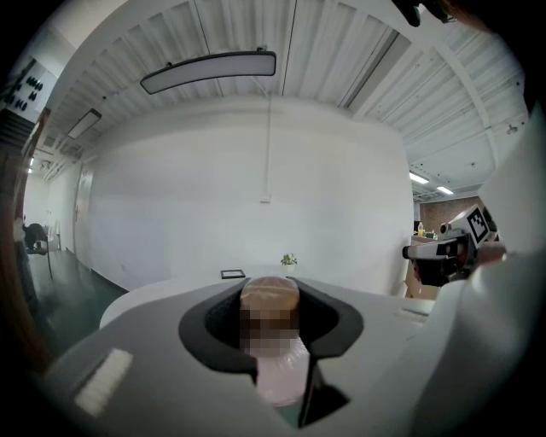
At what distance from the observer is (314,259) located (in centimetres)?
113.9

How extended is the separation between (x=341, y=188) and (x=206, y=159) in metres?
1.390

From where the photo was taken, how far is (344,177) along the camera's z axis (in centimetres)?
119.4

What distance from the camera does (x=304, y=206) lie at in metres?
1.159

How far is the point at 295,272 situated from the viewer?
3.295 ft

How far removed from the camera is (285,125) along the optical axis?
119.4 centimetres

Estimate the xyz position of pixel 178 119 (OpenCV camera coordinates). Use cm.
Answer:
(-113.9, -120.9, 114.5)

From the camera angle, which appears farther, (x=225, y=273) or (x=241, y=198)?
(x=241, y=198)

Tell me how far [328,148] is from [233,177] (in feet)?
3.359

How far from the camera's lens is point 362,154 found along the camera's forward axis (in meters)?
1.224

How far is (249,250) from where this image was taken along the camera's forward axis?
1.116m

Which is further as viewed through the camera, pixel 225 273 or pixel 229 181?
pixel 229 181

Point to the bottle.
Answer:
(270,294)

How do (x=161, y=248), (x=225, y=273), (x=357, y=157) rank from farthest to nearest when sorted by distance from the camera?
(x=357, y=157), (x=161, y=248), (x=225, y=273)

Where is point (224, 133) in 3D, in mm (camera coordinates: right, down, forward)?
(-485, -873, 1161)

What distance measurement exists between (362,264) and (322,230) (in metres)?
0.626

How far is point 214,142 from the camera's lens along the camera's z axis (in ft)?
3.778

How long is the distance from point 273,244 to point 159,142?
1765mm
